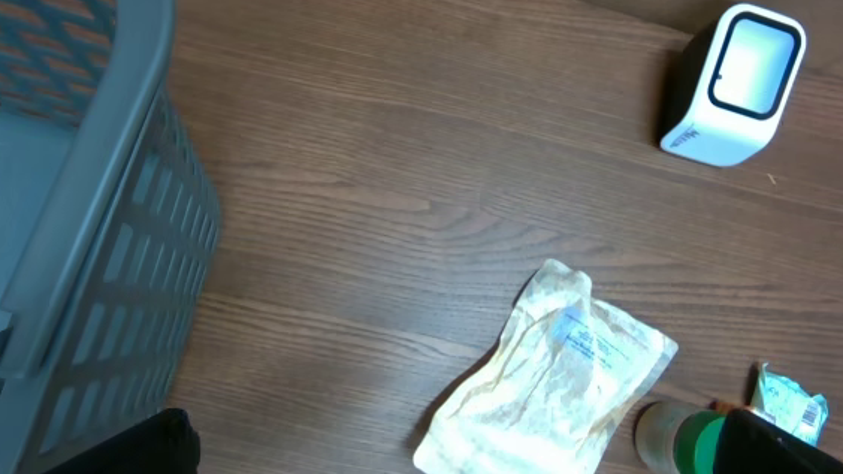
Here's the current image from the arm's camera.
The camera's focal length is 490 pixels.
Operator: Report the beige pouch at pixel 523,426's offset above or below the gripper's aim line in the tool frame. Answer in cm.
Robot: Shift 23.3 centimetres down.
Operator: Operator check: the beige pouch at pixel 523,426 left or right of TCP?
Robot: Hmm, right.
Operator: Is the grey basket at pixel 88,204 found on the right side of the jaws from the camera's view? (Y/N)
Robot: N.
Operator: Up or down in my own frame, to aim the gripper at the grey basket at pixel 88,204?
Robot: The gripper should go up.
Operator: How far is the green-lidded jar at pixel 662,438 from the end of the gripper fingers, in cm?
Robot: It's 38.0 centimetres.
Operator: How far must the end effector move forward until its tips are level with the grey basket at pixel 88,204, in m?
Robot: Around 0.079 metres forward.
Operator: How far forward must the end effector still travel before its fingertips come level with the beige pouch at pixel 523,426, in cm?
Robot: Around 24.0 centimetres to go.
